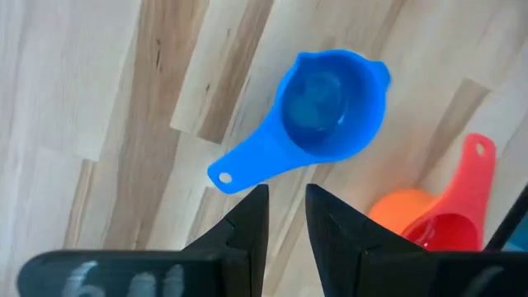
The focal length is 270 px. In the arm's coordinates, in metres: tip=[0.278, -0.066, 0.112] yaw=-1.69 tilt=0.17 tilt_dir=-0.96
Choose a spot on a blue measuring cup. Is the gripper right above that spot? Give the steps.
Blue measuring cup: at (319, 126)
Going straight down, the gripper lands at: (266, 152)
Offset right in the image ≈ 0.049 m
Offset up in the image ≈ 0.012 m
Image right, in the arm's axes = (cos(yaw), sin(yaw)) = (cos(-1.69), sin(-1.69)) = (-0.119, -0.993)
Image up, in the arm's axes = (-sin(yaw), cos(yaw)) = (0.993, -0.119)
Move = offset right × image right + offset up × image up = 0.049 × (-0.119, -0.993) + 0.012 × (0.993, -0.119) = (0.006, -0.050) m
Goal = tip + move = (0.278, -0.066) + (0.006, -0.050) = (0.284, -0.116) m
Length of the move = √(0.006² + (-0.050)²) = 0.050 m
Lined up (within 0.02 m)? 0.050 ≥ 0.02, so no
